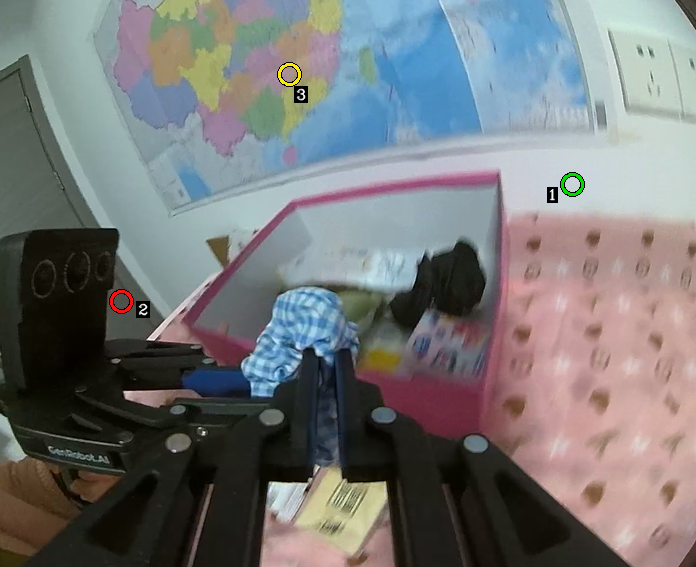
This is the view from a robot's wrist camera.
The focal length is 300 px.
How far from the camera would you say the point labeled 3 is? Around 319mm.
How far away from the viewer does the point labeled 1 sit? 251mm, roughly.
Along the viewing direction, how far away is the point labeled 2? Approximately 1178mm.
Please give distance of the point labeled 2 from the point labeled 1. Roughly 1664mm in a straight line.
